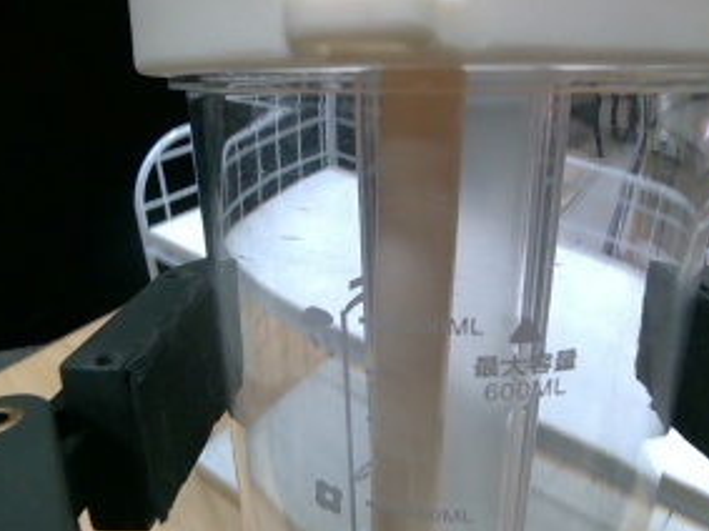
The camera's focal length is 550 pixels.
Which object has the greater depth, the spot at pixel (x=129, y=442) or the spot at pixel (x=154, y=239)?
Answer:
The spot at pixel (x=154, y=239) is farther.
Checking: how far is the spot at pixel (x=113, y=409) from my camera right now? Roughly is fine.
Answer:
Approximately 69 mm.
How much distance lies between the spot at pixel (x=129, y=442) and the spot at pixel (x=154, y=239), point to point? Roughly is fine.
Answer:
268 mm or so.
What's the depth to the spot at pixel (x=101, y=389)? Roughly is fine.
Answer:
It's 68 mm away.
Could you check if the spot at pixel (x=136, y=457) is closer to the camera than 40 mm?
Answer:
No
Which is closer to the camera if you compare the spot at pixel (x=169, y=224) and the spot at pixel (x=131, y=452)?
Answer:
The spot at pixel (x=131, y=452).
